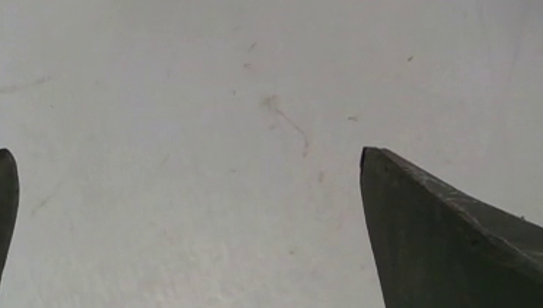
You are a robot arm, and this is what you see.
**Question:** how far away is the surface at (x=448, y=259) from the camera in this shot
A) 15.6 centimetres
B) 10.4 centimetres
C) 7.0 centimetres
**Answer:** B

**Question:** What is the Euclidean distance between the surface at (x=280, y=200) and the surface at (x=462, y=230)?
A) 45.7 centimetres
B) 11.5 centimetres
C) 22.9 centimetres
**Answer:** C

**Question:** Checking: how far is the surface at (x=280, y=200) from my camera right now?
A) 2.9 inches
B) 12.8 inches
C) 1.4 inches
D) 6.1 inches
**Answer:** B

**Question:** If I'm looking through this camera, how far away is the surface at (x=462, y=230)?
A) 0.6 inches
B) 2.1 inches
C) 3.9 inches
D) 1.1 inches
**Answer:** C

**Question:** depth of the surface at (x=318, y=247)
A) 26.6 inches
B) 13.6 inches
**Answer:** B

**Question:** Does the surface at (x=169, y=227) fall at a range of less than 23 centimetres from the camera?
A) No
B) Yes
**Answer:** A

